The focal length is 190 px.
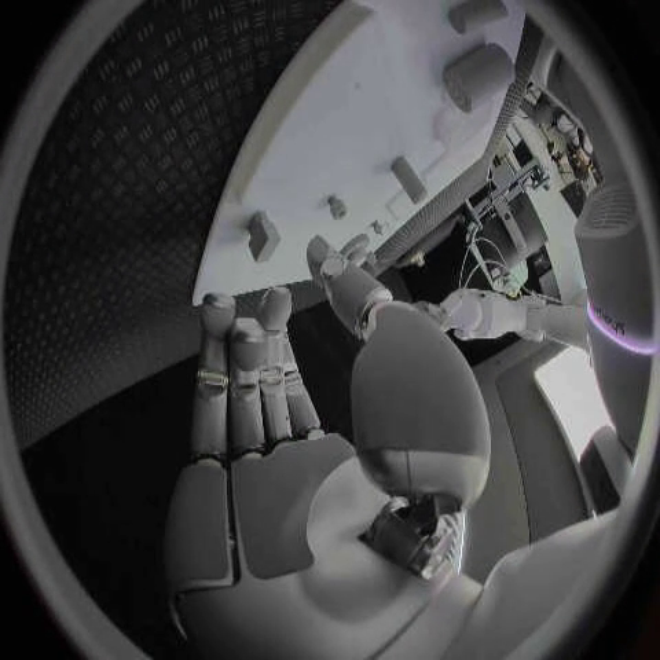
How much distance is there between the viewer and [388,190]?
0.644 ft

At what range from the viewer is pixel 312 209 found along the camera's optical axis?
138 millimetres

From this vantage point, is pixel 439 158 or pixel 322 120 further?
pixel 439 158

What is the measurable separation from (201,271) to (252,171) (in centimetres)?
8.7

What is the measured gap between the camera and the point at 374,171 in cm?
13.4

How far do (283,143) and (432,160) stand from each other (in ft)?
0.717

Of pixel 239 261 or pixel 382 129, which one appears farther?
pixel 239 261

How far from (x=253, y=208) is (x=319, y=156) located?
5.4 cm

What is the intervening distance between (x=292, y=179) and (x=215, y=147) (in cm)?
4.8

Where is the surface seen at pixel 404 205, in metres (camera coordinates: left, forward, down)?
(-0.132, 0.264, -0.163)

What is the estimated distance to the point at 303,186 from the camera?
0.109 meters

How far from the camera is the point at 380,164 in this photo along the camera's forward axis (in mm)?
129

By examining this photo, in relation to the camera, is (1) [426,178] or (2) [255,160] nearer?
(2) [255,160]

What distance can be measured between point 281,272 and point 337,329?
0.941 metres

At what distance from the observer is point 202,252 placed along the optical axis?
12.2 cm

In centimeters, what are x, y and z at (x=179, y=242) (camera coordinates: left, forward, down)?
(10.0, 9.9, -4.7)

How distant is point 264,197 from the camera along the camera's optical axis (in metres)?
0.097

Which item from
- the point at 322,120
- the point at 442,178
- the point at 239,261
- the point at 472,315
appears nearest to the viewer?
the point at 322,120

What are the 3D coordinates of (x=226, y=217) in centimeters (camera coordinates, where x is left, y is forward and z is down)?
(6.7, 10.7, -6.0)

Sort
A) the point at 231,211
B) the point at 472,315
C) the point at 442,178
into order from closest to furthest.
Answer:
the point at 231,211, the point at 442,178, the point at 472,315

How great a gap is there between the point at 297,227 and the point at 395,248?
1.596 ft

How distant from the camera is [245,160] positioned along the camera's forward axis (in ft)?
0.260

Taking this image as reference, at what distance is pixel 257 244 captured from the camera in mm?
119
